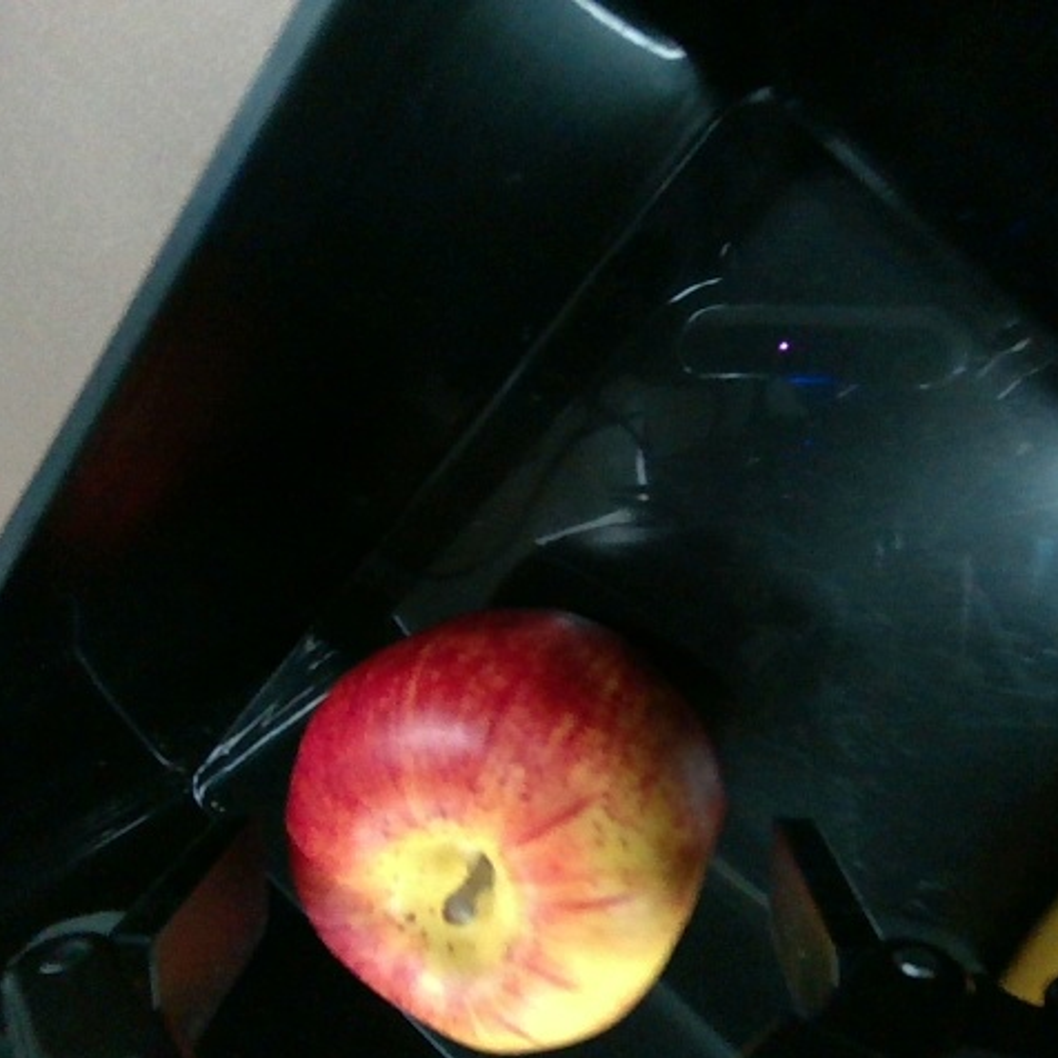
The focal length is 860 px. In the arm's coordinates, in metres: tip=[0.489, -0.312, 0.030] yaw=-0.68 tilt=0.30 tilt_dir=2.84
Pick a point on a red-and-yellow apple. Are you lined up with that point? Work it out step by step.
Red-and-yellow apple: at (496, 823)
Going straight down, the gripper lands at: (517, 868)
Offset right in the picture ≈ 0.010 m (measured in the arm's xy plane; from this camera angle, the point appears left of the landing spot)
Offset up in the picture ≈ 0.030 m
Picture right, in the arm's axes = (cos(yaw), sin(yaw)) = (cos(-0.68), sin(-0.68)) = (0.778, -0.629)
Picture up, in the arm's axes = (-sin(yaw), cos(yaw)) = (0.629, 0.778)
Move = offset right × picture right + offset up × picture up = 0.010 × (0.778, -0.629) + 0.030 × (0.629, 0.778) = (0.027, 0.017) m
Goal = tip + move = (0.489, -0.312) + (0.027, 0.017) = (0.516, -0.295) m
Distance to move = √(0.027² + 0.017²) = 0.032 m
Lined up (within 0.02 m)? 0.032 ≥ 0.02, so no
